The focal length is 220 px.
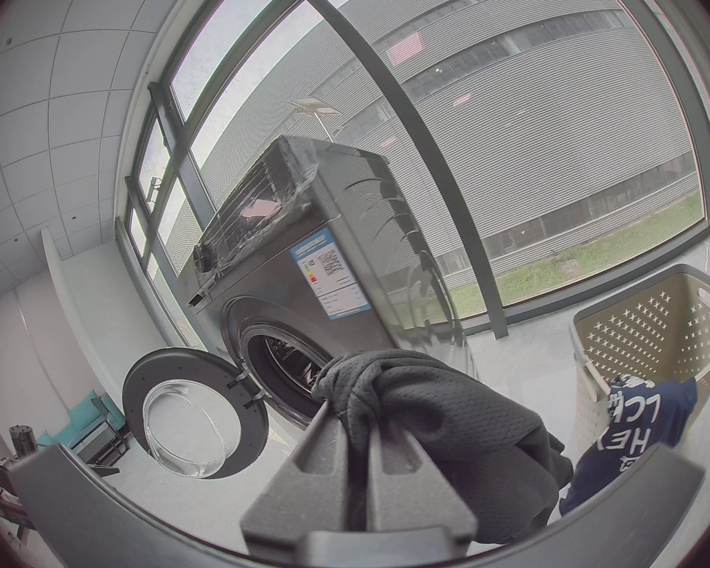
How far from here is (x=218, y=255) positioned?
0.350m

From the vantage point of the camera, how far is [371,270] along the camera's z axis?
274mm

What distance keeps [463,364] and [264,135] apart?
1448 millimetres

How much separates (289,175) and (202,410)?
1.945ft

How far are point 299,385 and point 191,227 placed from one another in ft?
6.226

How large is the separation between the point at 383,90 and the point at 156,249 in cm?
312.1

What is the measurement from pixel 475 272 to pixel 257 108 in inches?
57.22

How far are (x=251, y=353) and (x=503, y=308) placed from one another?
1.087 metres

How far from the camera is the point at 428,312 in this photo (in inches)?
15.84

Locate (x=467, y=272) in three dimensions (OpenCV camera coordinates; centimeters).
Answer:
(52.4, -5.2, 95.1)

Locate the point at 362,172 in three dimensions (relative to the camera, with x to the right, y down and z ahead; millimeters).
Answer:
(14, -202, 365)

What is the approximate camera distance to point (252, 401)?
0.541m

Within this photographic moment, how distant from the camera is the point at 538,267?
32.15 inches

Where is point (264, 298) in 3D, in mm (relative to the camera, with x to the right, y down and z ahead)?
(-152, 26, 352)

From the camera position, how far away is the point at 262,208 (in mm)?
258

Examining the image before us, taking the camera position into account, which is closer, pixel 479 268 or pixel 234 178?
pixel 479 268

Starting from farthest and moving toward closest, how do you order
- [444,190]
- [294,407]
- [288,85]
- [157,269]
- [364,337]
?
[157,269], [288,85], [444,190], [294,407], [364,337]

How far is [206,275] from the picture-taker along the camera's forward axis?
40.2 cm

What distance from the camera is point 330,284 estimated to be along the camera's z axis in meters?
0.273

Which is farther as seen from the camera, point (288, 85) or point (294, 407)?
point (288, 85)

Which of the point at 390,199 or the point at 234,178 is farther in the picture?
the point at 234,178

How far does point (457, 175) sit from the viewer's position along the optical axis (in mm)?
810

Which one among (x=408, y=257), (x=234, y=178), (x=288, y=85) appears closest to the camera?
(x=408, y=257)
